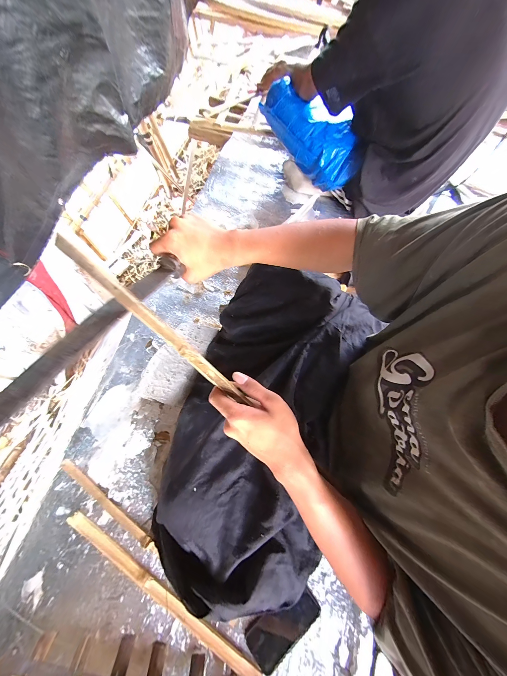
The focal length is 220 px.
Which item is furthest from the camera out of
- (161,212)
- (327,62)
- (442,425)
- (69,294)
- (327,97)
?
(161,212)

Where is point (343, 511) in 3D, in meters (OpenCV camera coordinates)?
(0.112, 0.216, 0.276)

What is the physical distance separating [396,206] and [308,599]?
3.529ft

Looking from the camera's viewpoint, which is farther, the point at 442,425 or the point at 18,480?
the point at 18,480

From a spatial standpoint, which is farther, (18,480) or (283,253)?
(18,480)

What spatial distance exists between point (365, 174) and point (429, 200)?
347 millimetres

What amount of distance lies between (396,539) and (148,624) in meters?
0.575

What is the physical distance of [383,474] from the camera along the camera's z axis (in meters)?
0.275

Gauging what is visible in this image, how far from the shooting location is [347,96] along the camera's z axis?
578 mm

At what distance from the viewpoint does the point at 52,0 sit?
56.8 cm

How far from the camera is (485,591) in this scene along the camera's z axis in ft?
0.528

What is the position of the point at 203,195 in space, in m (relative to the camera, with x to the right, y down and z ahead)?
(-0.189, -0.542, 0.847)

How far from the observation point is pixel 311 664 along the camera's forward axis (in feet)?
1.490

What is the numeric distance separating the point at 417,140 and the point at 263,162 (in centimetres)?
62.6

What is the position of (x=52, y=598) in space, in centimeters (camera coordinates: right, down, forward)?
(-42.2, 54.9, 46.7)

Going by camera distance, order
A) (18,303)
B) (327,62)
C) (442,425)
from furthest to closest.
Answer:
(18,303)
(327,62)
(442,425)

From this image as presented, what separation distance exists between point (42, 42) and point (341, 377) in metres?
1.170

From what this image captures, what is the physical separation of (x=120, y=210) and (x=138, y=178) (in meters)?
0.225

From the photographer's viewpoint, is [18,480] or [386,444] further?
[18,480]

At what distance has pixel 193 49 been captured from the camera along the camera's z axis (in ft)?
4.060

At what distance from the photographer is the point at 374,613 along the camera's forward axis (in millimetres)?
261

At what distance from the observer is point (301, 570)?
1.166ft

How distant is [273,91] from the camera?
676mm
